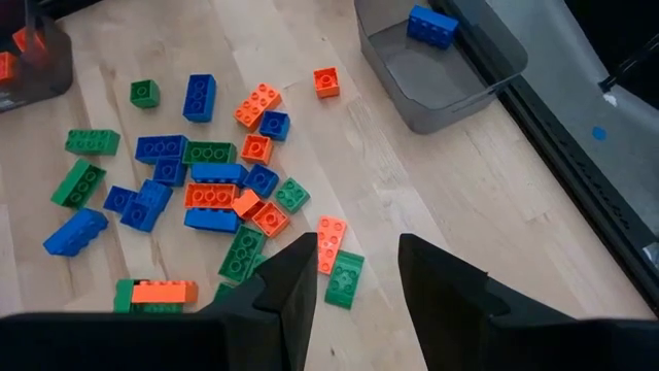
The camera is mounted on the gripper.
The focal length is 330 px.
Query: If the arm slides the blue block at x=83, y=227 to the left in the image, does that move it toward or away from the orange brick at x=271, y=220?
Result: Away from
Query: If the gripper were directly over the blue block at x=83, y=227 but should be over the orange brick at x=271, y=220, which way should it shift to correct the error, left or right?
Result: Right
